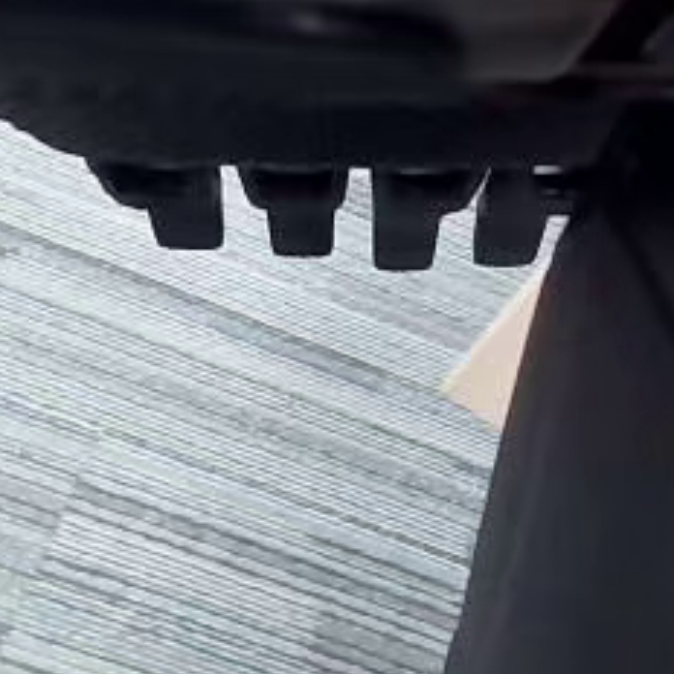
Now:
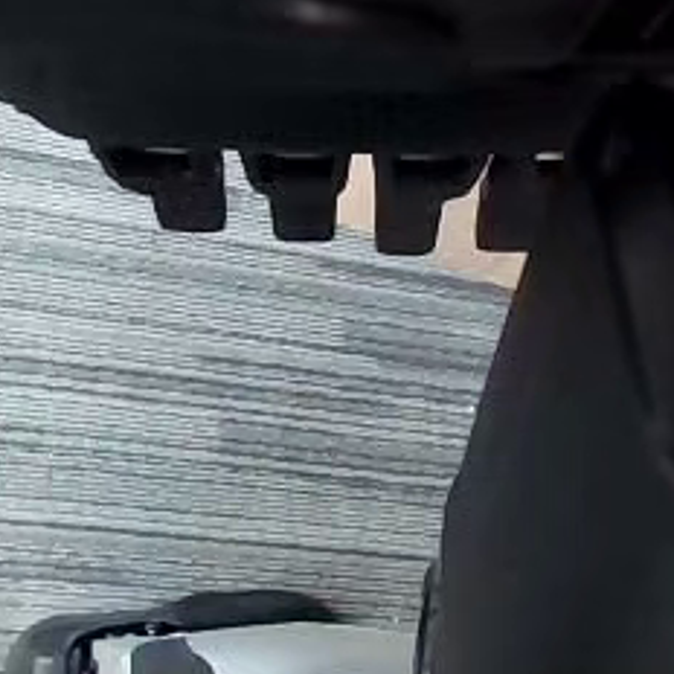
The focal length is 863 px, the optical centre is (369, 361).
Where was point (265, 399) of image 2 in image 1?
[372, 599]
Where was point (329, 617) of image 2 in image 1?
out of view
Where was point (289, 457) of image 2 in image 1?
[384, 671]
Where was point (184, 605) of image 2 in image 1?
out of view
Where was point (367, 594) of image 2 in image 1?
out of view
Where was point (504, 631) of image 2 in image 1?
on the gripper
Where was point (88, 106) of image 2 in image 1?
on the gripper
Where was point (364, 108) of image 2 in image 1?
on the gripper
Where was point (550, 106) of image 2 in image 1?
on the gripper
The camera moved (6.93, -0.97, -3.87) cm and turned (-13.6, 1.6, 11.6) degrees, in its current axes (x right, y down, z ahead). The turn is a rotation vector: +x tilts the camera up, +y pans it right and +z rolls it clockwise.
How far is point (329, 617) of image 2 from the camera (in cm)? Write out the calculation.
Match in image 1: out of view, so can't triangulate
Depth ~ 55.1 cm
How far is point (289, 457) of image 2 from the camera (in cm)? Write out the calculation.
Match in image 1: (384, 671)
Lens distortion: small
With the camera's turn undone = (384, 671) rotated by (13.6, -1.6, -11.6) degrees = (398, 449)
Disparity in x = 398 - 289 = 109 px
Pixels from centre = 398 - 369 = 29 px
Depth = (focal length * move right - pixels from centre * move ahead) / disparity = (863 * 6.93 - 29 * (-3.87)) / 109 = (5980.59 - (-112.23)) / 109 = 6092.82 / 109 = 55.9 cm
